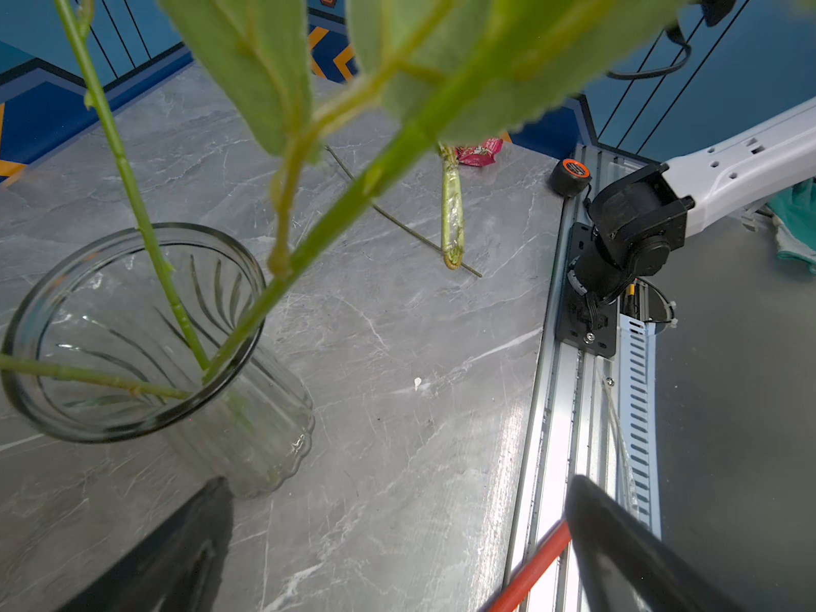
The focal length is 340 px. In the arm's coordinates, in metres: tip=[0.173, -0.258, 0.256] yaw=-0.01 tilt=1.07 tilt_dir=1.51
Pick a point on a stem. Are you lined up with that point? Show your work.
Stem: at (51, 373)
Going straight down, the gripper lands at: (370, 535)
Error right in the picture ~ -0.133 m
Error up in the picture ~ 0.044 m
Picture right, in the arm's axes = (cos(yaw), sin(yaw)) = (cos(-0.01), sin(-0.01)) = (1.000, -0.010)
Picture up, in the arm's axes = (-sin(yaw), cos(yaw)) = (0.010, 1.000)
Move = error right * picture right + error up * picture up = -0.133 * (1.000, -0.010) + 0.044 * (0.010, 1.000) = (-0.133, 0.045) m
Goal = tip + move = (0.173, -0.258) + (-0.133, 0.045) = (0.040, -0.213) m
Length of the move = sqrt((-0.133)**2 + 0.045**2) = 0.140 m
Lined up (within 0.02 m)? 0.140 >= 0.02, so no
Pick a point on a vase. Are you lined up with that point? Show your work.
Vase: at (95, 317)
Going straight down, the gripper lands at: (370, 535)
Error right in the picture ~ -0.142 m
Error up in the picture ~ 0.077 m
Picture right, in the arm's axes = (cos(yaw), sin(yaw)) = (cos(-0.01), sin(-0.01)) = (1.000, -0.010)
Picture up, in the arm's axes = (-sin(yaw), cos(yaw)) = (0.010, 1.000)
Move = error right * picture right + error up * picture up = -0.142 * (1.000, -0.010) + 0.077 * (0.010, 1.000) = (-0.141, 0.078) m
Goal = tip + move = (0.173, -0.258) + (-0.141, 0.078) = (0.032, -0.180) m
Length of the move = sqrt((-0.141)**2 + 0.078**2) = 0.161 m
Lined up (within 0.02 m)? 0.161 >= 0.02, so no
